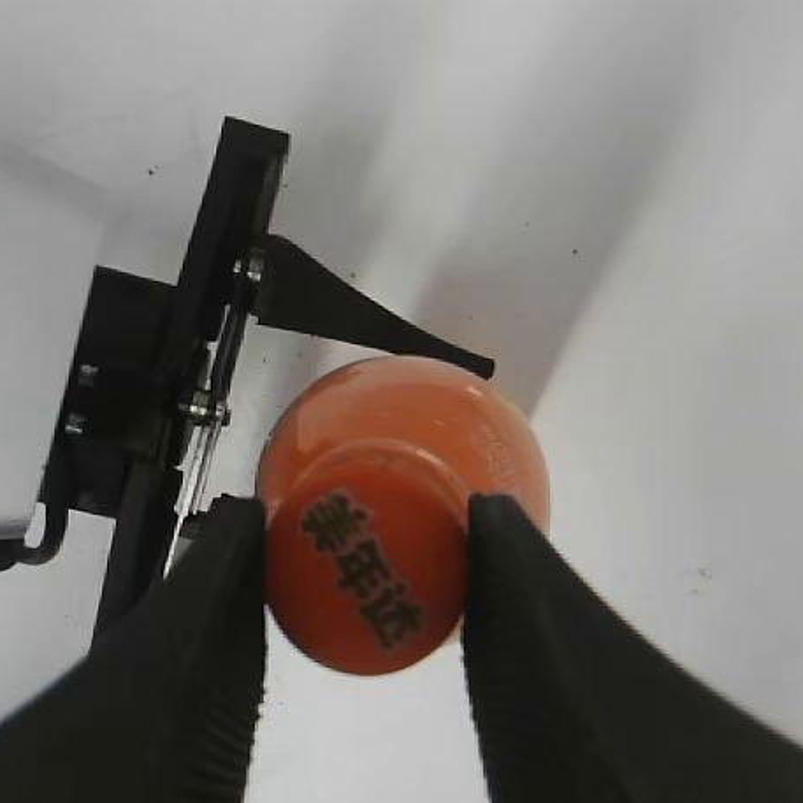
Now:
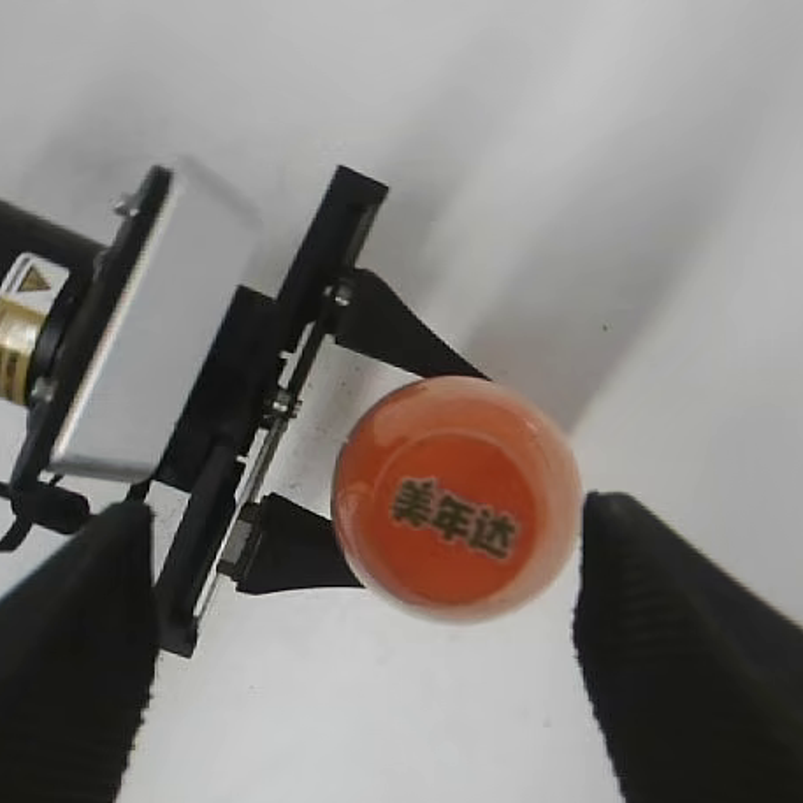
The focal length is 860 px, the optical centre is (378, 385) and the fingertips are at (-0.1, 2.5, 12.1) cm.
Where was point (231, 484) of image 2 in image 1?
[160, 501]
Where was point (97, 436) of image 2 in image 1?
out of view
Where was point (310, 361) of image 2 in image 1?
[235, 347]
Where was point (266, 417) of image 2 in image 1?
[191, 420]
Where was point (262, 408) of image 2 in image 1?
[180, 414]
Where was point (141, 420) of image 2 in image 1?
out of view
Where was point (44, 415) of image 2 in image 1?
out of view
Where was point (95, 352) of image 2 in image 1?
out of view
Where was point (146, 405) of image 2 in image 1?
[7, 452]
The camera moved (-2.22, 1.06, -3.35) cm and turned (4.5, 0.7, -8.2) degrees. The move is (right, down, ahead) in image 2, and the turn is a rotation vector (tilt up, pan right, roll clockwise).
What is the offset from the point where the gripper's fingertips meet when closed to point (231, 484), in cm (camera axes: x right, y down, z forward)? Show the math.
Match in image 1: (160, 501)
Lens distortion: small
Corrected for the turn = (160, 501) rotated by (-4.5, -0.7, 8.2) degrees = (127, 537)
Disparity in x = 127 - 231 = -104 px
Pixels from centre = 127 - 378 = -251 px
Depth = (focal length * move right - pixels from centre * move ahead) / disparity = (860 * (-2.22) - (-251) * (-3.35)) / (-104) = (-1909.2 - 840.85) / (-104) = -2750.05 / (-104) = 26.4 cm
Right of the camera = (x - centre x) * depth / focal length = (231 - 378) * 26.4 / 860 = -4.5 cm
Down from the camera = (y - centre y) * depth / focal length = (484 - 385) * 26.4 / 860 = 3.0 cm
Offset = (right, down, depth) - fingertips = (-4.5, 3.0, 26.4) - (-0.1, 2.5, 12.1) = (-4.4, 0.5, 14.3) cm
Would the fingertips close on that exact spot? no
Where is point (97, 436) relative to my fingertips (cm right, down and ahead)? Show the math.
Match in image 1: out of view, so can't triangulate
Depth ≈ 19.0 cm
Right of the camera = (x - centre x) * depth / focal length = (97 - 378) * 19.0 / 860 = -6.2 cm
Down from the camera = (y - centre y) * depth / focal length = (436 - 385) * 19.0 / 860 = 1.1 cm
Offset = (right, down, depth) - fingertips = (-6.2, 1.1, 19.0) - (-0.1, 2.5, 12.1) = (-6.1, -1.4, 6.9) cm
Would the fingertips close on that exact spot? no
